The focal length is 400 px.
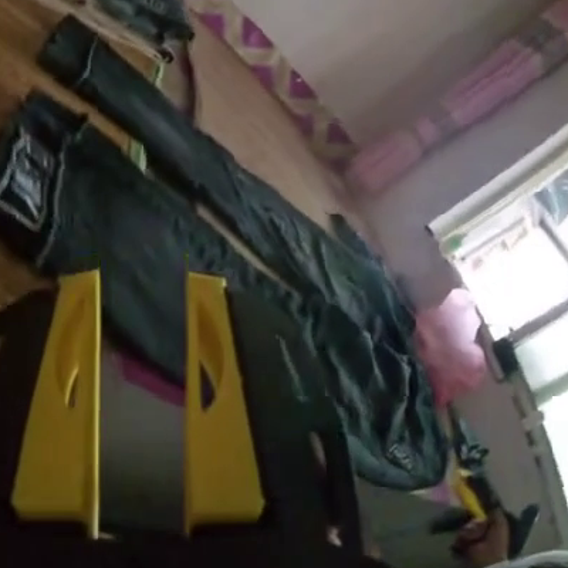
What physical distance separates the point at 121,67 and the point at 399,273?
230.9 cm

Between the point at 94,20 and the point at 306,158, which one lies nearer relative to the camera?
the point at 94,20

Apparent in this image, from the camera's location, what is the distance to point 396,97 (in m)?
2.978

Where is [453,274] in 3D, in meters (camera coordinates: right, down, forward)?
(1.065, -0.051, 2.462)

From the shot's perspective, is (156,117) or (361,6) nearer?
(156,117)

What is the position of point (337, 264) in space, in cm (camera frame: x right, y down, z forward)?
(13.7, -4.8, 104.1)

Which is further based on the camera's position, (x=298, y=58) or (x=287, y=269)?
(x=298, y=58)

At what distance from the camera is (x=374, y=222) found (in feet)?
9.500

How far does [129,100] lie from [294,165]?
1.040 m

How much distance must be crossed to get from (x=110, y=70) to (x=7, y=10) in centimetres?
17.3

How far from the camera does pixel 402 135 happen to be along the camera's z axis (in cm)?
284.1

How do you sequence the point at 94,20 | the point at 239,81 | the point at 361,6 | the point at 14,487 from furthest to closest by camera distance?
the point at 361,6, the point at 239,81, the point at 94,20, the point at 14,487

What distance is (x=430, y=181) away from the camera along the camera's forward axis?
2.805 m

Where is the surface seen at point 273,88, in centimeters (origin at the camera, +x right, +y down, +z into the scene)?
(-1.3, -133.7, 261.7)

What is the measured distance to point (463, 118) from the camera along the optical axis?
8.967ft

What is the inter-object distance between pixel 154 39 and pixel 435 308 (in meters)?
1.639

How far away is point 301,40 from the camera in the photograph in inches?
99.80

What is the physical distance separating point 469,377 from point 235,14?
2465 millimetres

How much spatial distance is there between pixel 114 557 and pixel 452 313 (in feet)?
6.335

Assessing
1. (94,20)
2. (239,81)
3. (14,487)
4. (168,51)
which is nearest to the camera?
(14,487)

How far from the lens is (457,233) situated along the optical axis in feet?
8.602

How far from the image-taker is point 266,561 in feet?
0.172

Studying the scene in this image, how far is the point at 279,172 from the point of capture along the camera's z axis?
3.913ft
